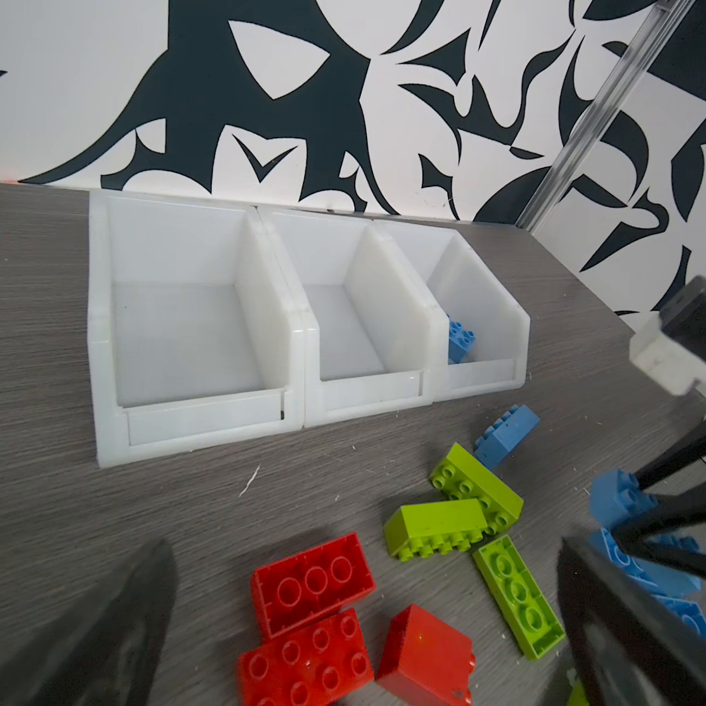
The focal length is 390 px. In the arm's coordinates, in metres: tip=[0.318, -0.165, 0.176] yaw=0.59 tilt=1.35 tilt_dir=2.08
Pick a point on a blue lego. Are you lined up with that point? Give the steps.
Blue lego: at (498, 442)
Spot straight below the gripper: (254, 698)
Error right in the image ≈ 0.170 m
Error up in the image ≈ 0.161 m
Image right, in the arm's axes = (cos(yaw), sin(yaw)) = (cos(0.59), sin(0.59)) = (0.831, 0.556)
Image up, in the arm's axes = (-sin(yaw), cos(yaw)) = (-0.556, 0.831)
Move = error right · image right + error up · image up = 0.170 · (0.831, 0.556) + 0.161 · (-0.556, 0.831) = (0.052, 0.228) m
New position = tip + move = (0.318, -0.165) + (0.052, 0.228) = (0.370, 0.063) m
Length of the move = √(0.052² + 0.228²) = 0.234 m
Lined up (within 0.02 m)? 0.234 ≥ 0.02, so no
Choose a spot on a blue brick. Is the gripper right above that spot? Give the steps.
Blue brick: at (619, 501)
Spot straight below the gripper: (254, 698)
Error right in the image ≈ 0.192 m
Error up in the image ≈ 0.083 m
Image right, in the arm's axes = (cos(yaw), sin(yaw)) = (cos(0.59), sin(0.59)) = (0.831, 0.556)
Image up, in the arm's axes = (-sin(yaw), cos(yaw)) = (-0.556, 0.831)
Move = error right · image right + error up · image up = 0.192 · (0.831, 0.556) + 0.083 · (-0.556, 0.831) = (0.113, 0.176) m
New position = tip + move = (0.318, -0.165) + (0.113, 0.176) = (0.431, 0.011) m
Length of the move = √(0.113² + 0.176²) = 0.209 m
Lined up (within 0.02 m)? 0.209 ≥ 0.02, so no
